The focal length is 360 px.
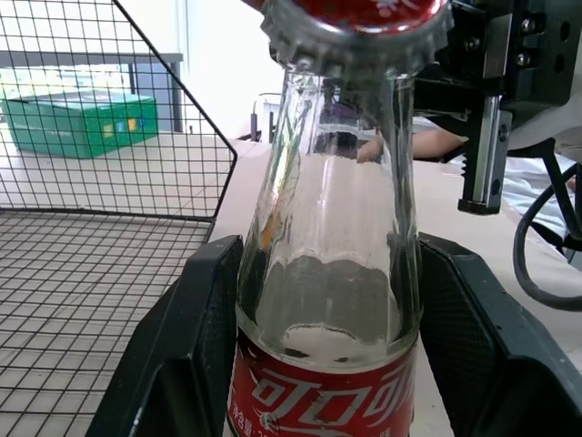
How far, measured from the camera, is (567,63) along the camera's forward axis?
12.1 cm

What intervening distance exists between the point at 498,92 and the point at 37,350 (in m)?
0.248

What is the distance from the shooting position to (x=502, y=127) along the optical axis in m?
0.129

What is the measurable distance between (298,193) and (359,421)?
0.050m

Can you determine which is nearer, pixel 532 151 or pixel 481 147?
pixel 481 147

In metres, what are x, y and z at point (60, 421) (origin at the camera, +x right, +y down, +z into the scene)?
(-0.103, 0.090, 0.159)

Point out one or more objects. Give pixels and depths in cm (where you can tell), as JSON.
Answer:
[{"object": "red label band", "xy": [323, 401]}, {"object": "crimped cap", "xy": [355, 27], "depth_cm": 6.2}]

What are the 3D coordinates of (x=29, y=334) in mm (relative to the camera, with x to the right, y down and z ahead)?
(-149, 65, 203)

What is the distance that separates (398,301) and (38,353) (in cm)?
20.3

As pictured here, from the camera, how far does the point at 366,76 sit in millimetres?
67

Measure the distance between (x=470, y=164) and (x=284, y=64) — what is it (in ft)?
0.290

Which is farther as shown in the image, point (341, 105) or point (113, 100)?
point (113, 100)

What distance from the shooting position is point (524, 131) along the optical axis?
14.8cm

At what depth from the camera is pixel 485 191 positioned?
4.95 inches

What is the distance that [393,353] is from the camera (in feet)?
0.245

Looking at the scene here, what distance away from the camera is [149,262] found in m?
0.274

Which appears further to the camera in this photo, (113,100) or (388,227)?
(113,100)

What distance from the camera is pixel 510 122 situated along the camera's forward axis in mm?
129
